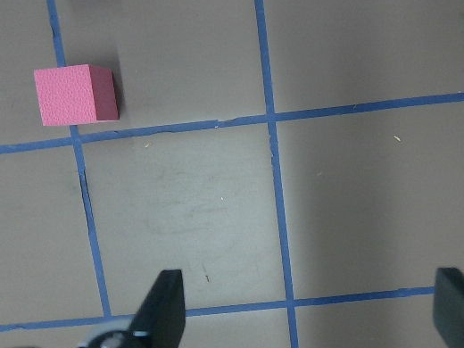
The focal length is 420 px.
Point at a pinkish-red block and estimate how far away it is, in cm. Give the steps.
Pixel: (76, 95)
Edge pixels: (73, 66), (79, 123)
Size in pixels = √((79 - 73)² + (123 - 66)²) = 57 px
Physical size ≈ 6.0 cm
Depth = focal length × physical size / size in pixels = 420 × 6.0 / 57 = 44.2 cm
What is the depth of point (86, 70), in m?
0.440
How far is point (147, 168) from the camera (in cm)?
51.5
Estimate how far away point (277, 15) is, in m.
0.480
